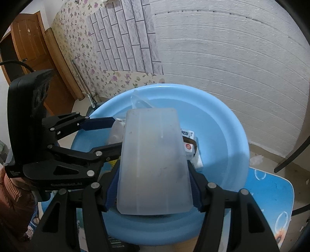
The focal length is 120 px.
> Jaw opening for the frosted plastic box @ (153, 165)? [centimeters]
6 centimeters
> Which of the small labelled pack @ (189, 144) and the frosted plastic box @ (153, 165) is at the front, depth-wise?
the frosted plastic box
